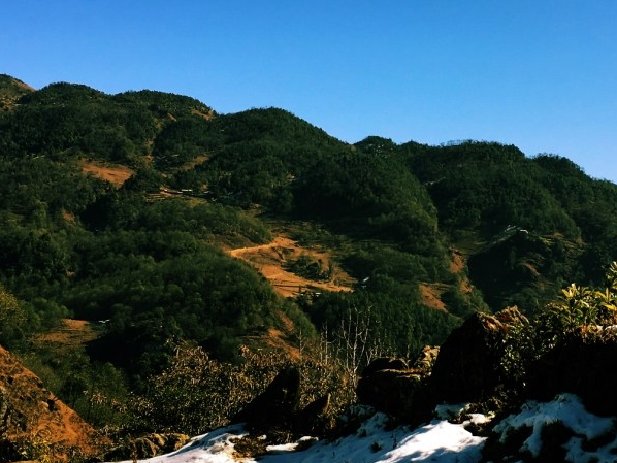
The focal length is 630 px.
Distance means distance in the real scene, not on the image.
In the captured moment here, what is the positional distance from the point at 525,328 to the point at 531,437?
3.30 m

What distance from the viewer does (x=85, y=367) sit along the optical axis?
71.1 m

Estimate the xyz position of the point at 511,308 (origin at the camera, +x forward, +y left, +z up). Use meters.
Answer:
(11.93, -4.03, -1.55)

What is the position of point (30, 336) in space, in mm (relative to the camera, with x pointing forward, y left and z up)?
(79670, 30539, -11768)

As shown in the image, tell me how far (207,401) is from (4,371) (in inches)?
1002

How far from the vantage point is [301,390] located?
18449 millimetres

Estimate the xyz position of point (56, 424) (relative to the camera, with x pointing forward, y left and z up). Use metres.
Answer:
(36.85, 12.77, -10.07)

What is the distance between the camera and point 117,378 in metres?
66.1

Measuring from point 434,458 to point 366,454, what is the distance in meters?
2.33

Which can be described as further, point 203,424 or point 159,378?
point 159,378

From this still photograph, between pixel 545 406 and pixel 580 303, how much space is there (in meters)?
2.06

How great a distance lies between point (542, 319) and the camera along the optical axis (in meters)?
9.70

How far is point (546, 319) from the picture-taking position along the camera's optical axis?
9579mm

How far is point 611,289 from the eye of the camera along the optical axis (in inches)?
356

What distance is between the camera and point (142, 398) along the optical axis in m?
30.4

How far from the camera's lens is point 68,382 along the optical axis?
2446 inches

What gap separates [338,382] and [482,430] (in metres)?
13.7

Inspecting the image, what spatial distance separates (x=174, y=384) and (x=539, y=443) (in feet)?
78.5

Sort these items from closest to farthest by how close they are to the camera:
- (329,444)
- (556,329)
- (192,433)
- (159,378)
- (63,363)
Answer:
1. (556,329)
2. (329,444)
3. (192,433)
4. (159,378)
5. (63,363)

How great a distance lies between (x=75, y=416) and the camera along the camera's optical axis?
4054 cm

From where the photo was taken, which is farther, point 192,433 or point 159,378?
point 159,378

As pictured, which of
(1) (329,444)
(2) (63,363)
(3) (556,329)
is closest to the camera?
(3) (556,329)

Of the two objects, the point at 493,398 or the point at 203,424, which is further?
the point at 203,424
